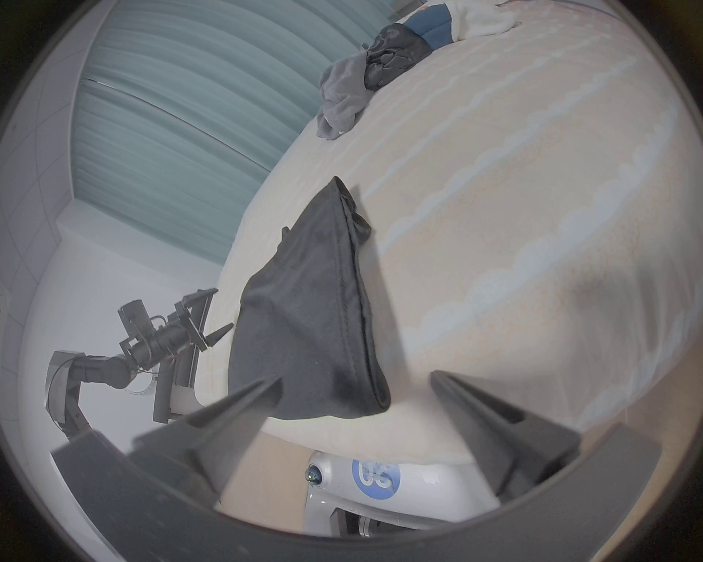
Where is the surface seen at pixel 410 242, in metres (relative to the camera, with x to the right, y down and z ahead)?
(0.042, -0.027, 0.127)

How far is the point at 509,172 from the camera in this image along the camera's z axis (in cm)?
8.5

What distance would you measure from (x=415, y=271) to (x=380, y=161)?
0.497ft

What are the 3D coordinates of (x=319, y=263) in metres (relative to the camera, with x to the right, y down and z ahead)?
(-0.028, -0.016, 0.166)

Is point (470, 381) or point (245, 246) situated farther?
point (245, 246)

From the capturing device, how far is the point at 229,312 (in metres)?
0.491

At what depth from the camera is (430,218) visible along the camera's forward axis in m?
0.121

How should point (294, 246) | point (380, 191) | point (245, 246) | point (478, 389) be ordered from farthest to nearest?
point (245, 246) → point (294, 246) → point (380, 191) → point (478, 389)

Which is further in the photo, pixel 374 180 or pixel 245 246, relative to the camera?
pixel 245 246

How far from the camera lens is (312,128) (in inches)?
27.14

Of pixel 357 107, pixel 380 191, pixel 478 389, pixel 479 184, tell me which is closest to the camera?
pixel 478 389

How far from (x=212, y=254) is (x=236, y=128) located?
1.659 m

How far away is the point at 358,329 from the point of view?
0.378 ft

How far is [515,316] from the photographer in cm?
6.7

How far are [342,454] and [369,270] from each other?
14.6cm

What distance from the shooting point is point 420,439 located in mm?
80

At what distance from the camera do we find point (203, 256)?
217.0 cm

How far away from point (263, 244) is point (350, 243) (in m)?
0.372

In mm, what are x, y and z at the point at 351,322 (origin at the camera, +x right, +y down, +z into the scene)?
(0, 26, 121)

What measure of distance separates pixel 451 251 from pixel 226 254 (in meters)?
2.745

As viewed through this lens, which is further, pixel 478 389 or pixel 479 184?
pixel 479 184

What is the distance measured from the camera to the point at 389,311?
12.0cm

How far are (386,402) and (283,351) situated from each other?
11.5 centimetres
